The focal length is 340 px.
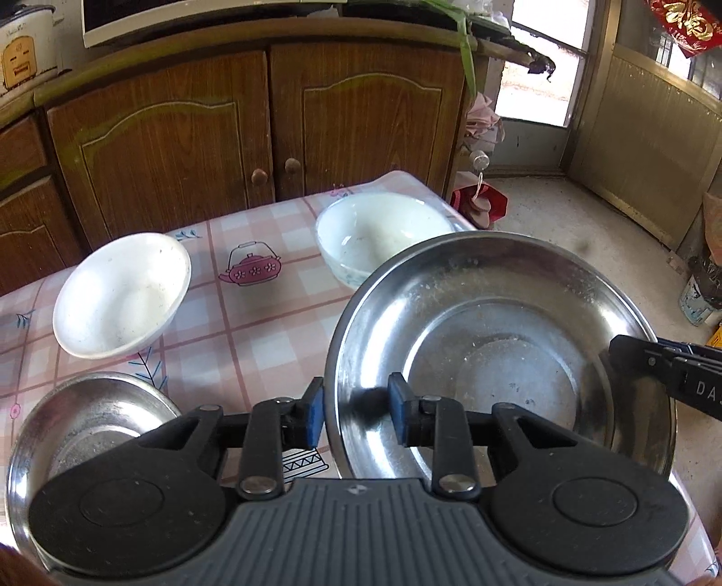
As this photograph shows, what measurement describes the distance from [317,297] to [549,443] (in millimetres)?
272

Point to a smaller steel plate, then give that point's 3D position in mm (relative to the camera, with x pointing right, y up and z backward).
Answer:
(86, 419), at (-227, -93, -200)

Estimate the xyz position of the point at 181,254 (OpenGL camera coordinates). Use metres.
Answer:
(-0.163, 0.049, -0.277)

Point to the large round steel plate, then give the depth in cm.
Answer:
(497,343), 18.9 cm

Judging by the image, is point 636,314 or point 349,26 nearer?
point 636,314

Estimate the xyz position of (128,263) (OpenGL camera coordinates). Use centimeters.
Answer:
(-24.2, 4.7, -29.2)

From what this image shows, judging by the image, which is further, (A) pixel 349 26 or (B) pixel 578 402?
(A) pixel 349 26

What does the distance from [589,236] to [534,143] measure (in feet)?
2.14

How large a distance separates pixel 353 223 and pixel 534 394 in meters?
0.24

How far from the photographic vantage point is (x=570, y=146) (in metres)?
1.63

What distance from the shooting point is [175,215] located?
1.674 feet

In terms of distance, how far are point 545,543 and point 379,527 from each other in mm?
30

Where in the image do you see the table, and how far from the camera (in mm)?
(253,343), 286 mm

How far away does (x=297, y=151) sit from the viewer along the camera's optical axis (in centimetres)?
52.7

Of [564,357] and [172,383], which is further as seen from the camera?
[172,383]

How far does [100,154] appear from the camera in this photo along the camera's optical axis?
37.3cm

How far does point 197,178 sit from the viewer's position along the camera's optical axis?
48.4 centimetres

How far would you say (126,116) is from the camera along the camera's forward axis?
0.36 meters

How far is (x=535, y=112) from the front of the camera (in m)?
1.45

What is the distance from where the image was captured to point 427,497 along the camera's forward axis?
0.06 meters
